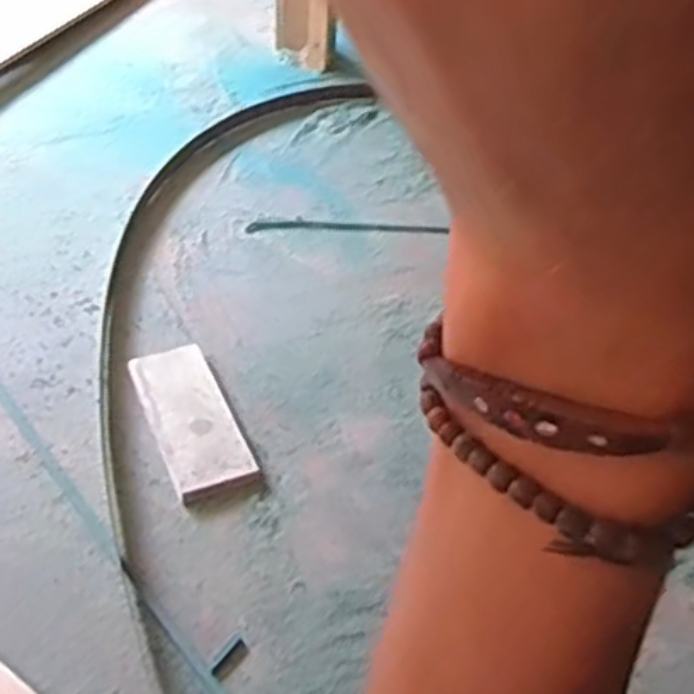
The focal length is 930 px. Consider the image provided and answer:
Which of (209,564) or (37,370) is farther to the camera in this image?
(37,370)

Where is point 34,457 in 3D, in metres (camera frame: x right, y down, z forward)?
(-0.325, 0.114, 0.981)

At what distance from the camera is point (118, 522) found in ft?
3.04

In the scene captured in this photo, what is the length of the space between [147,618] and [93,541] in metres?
0.10

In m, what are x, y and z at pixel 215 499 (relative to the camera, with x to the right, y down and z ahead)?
(-0.132, 0.152, 0.951)

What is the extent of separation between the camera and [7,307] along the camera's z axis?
115.5 centimetres

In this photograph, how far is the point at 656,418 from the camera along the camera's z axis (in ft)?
0.46

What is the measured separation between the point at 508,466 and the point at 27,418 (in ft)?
3.10

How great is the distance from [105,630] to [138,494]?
156 mm

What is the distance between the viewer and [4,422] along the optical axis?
3.346 feet

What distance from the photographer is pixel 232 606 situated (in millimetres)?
866

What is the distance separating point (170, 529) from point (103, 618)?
0.11m

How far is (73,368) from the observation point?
107.7cm

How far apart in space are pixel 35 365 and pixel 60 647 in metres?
0.37

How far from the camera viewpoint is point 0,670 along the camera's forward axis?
2.582 ft

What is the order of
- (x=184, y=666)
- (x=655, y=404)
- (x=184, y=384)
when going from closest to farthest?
(x=655, y=404) < (x=184, y=666) < (x=184, y=384)

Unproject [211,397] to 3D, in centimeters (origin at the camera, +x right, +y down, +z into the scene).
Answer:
(-15.2, 5.5, 104.5)

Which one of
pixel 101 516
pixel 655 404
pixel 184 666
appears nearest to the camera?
pixel 655 404

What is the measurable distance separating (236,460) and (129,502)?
0.11 meters

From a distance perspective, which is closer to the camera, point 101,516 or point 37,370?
point 101,516

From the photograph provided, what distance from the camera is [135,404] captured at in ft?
3.41

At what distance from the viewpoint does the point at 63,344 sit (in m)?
1.10

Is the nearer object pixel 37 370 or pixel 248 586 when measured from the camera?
pixel 248 586
